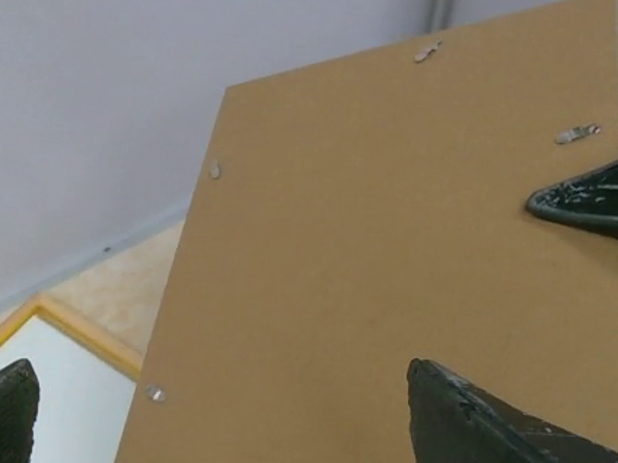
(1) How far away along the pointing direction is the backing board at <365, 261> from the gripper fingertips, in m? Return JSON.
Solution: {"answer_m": 0.190}
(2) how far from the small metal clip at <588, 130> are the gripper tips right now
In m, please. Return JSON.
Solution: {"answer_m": 0.305}
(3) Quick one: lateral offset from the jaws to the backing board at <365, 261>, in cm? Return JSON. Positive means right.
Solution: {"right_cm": 8.8}
